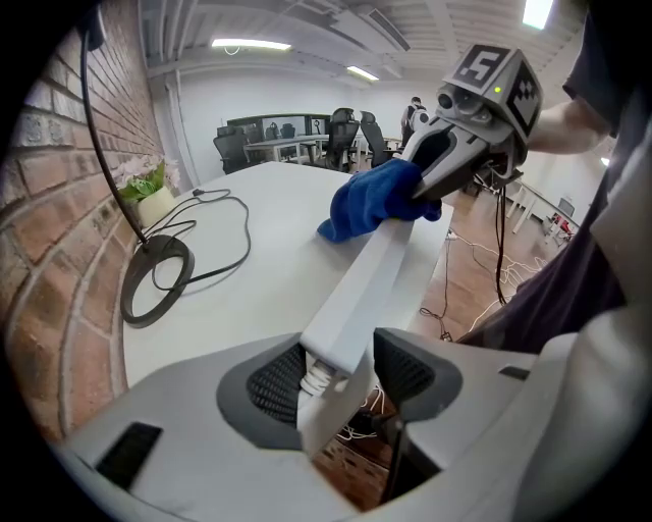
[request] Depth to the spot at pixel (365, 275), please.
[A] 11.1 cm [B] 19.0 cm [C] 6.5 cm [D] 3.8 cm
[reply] [A] 11.1 cm
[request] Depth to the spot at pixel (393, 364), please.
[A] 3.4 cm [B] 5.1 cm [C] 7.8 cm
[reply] [C] 7.8 cm
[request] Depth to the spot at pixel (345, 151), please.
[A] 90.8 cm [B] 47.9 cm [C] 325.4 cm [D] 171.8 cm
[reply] [D] 171.8 cm
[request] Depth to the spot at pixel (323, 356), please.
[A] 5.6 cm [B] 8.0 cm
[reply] [B] 8.0 cm
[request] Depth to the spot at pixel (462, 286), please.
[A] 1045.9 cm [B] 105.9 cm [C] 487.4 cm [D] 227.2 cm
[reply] [B] 105.9 cm
